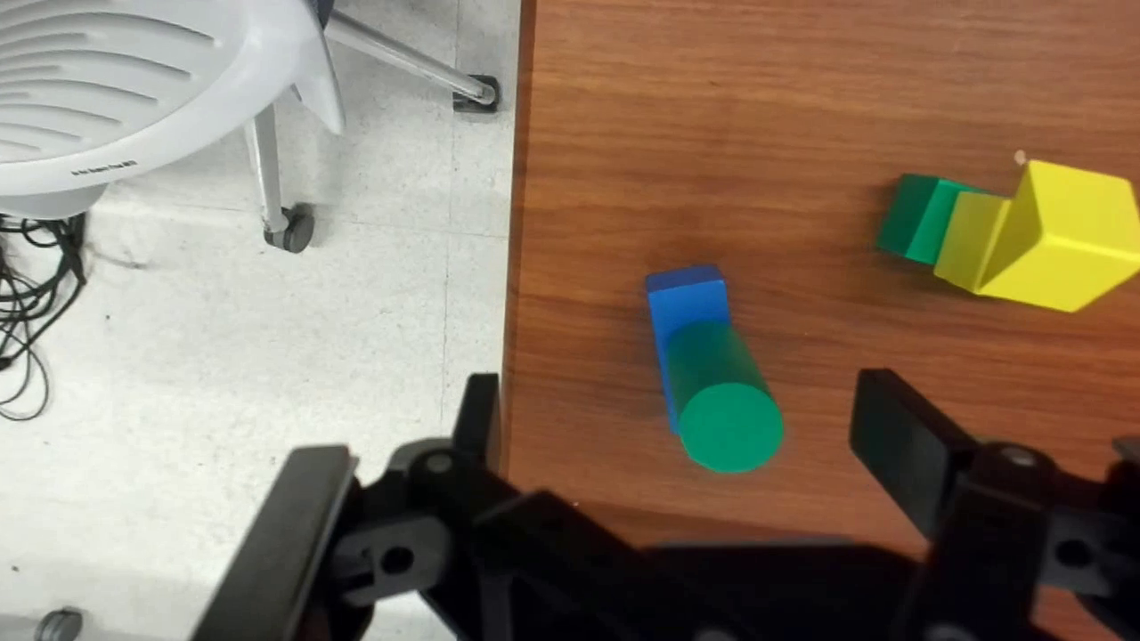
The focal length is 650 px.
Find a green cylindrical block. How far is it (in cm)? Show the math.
Location: (726, 401)
Opposite edges: (678, 417), (762, 377)
Apparent size = sqrt((762 - 678)^2 + (417 - 377)^2) = 93 px
Real size ≈ 2.7 cm
Distance from the camera = focal length * real size / apparent size = 650 * 2.7 / 93 = 18.9 cm
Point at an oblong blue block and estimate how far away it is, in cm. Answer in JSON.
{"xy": [690, 303], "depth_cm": 23.8}
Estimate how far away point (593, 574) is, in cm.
8.1
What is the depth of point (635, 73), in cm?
24.7
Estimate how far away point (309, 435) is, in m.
1.17
